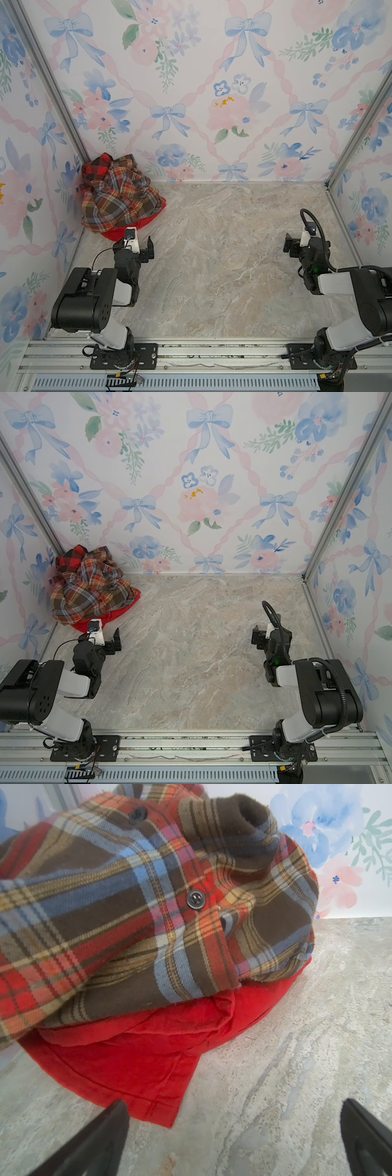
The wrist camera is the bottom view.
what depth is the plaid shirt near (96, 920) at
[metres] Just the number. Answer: 0.120
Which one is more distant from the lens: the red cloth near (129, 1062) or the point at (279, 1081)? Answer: red cloth near (129, 1062)
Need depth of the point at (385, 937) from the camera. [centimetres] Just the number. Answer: 30.9
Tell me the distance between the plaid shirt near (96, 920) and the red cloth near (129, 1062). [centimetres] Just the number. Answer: 14.0
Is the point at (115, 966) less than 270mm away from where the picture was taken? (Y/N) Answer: Y
